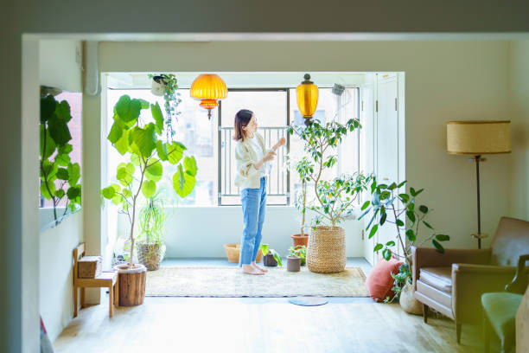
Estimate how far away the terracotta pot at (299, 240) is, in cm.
617.6
